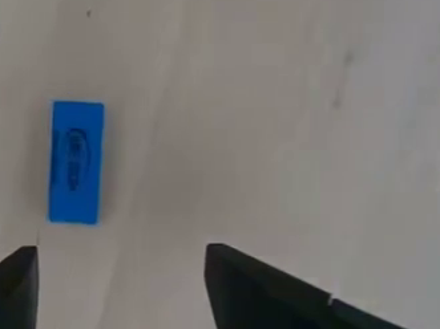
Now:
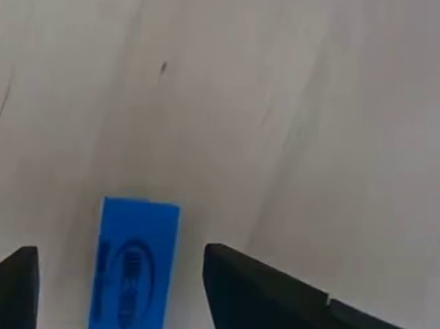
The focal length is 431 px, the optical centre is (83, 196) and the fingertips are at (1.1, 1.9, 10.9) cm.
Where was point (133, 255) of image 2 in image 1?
[75, 138]
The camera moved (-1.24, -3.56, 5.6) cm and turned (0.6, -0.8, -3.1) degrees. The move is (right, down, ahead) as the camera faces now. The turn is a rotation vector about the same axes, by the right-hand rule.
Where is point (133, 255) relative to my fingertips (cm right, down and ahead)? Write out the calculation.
In image 1: (75, 138)
Lens distortion: small
Corrected for the turn = (75, 138) rotated by (-0.6, 0.8, 3.1) degrees = (84, 142)
Shift in y = 142 − 255 = -113 px
Pixels from centre = 142 − 196 = -54 px
Depth = (focal length × move down − pixels from centre × move ahead) / shift = (431 × (-3.56) − (-54) × 5.6) / (-113) = (-1534.36 − (-302.4)) / (-113) = -1231.96 / (-113) = 10.9 cm
Right of the camera = (x − centre x) × depth / focal length = (133 − 83) × 10.9 / 431 = 1.3 cm
Down from the camera = (y − centre y) × depth / focal length = (255 − 196) × 10.9 / 431 = 1.5 cm
Offset = (right, down, depth) − fingertips = (1.3, 1.5, 10.9) − (1.1, 1.9, 10.9) = (0.2, -0.4, 0.0) cm
Would the fingertips close on that exact spot? yes
